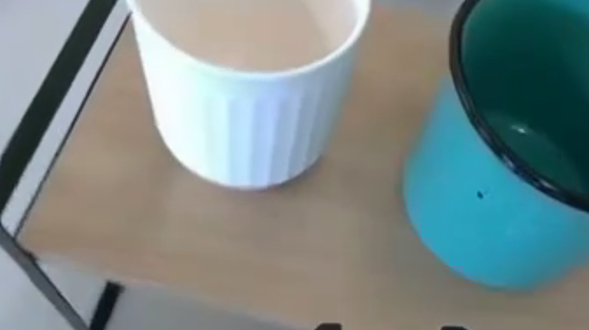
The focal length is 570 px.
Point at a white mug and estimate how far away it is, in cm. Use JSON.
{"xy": [245, 116], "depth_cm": 20.1}
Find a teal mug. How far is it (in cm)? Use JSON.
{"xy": [579, 145], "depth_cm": 27.6}
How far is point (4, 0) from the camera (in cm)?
46.2
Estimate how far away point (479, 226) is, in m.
0.226
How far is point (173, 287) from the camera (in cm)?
24.4
